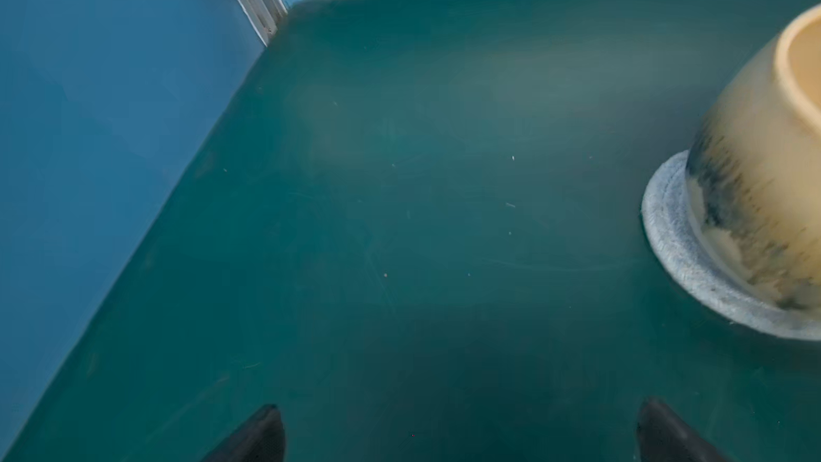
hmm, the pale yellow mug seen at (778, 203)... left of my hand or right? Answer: right
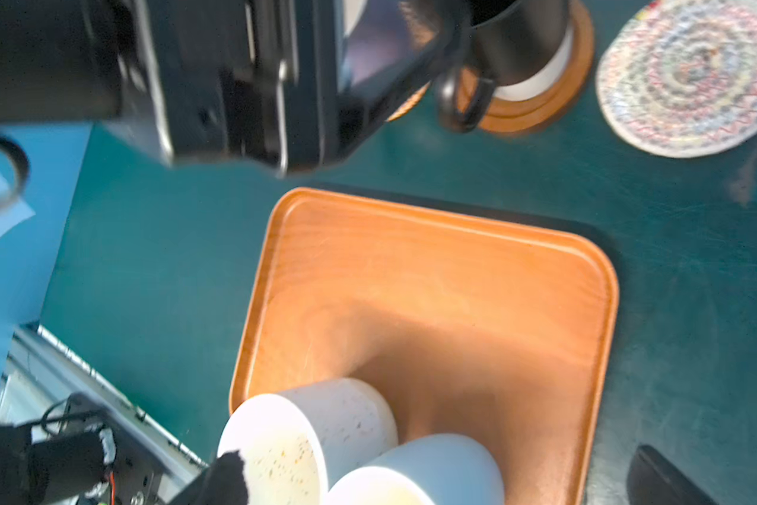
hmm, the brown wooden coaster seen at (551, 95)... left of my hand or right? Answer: right
